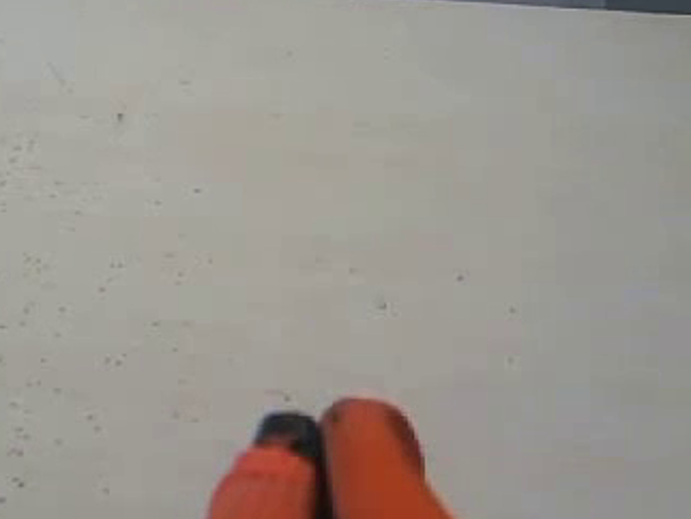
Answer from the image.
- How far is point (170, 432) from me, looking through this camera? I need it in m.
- It's about 0.359 meters away.
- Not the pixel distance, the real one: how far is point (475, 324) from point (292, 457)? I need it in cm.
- They're about 31.8 centimeters apart.
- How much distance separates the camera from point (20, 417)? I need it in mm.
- It's 358 millimeters away.
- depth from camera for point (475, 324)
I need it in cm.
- About 41.8 centimeters.
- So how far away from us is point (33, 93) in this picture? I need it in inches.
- About 20.9 inches.
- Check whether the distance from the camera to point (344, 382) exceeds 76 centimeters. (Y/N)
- N
